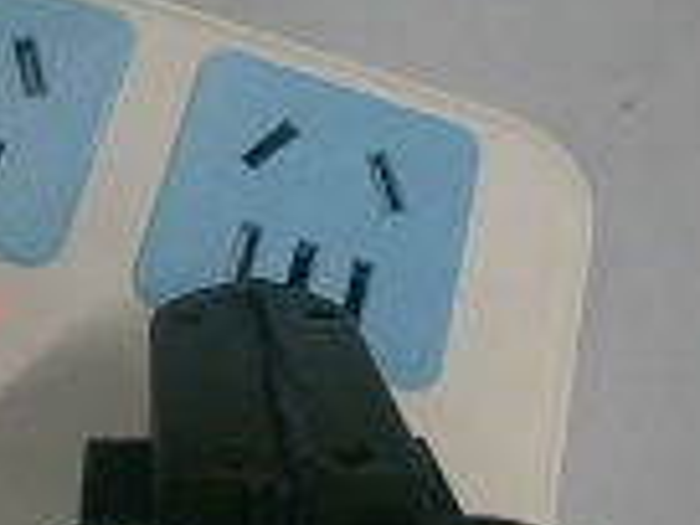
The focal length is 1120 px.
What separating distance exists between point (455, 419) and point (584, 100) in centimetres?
7.8

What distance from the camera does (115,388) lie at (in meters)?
0.110

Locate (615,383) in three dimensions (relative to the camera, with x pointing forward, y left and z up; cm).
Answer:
(16.3, -3.5, -1.7)

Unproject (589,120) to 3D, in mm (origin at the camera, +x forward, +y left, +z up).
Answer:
(181, -35, 21)

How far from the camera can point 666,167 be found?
0.182m

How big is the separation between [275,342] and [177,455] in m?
0.016

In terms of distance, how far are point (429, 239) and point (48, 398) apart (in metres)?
0.046

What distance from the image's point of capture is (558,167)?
0.453 feet

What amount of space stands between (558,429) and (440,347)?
0.015m

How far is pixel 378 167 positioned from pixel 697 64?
0.273 ft

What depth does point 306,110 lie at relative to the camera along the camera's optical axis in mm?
130

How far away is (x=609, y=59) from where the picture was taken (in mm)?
188

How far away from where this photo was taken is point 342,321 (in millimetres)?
103

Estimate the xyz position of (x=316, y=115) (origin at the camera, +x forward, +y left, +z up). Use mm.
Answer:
(130, 4, 17)

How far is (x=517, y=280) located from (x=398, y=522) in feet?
0.179

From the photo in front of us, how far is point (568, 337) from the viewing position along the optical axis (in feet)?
0.423

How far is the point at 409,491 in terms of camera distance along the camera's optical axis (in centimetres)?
8.0

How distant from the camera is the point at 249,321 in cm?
10.1
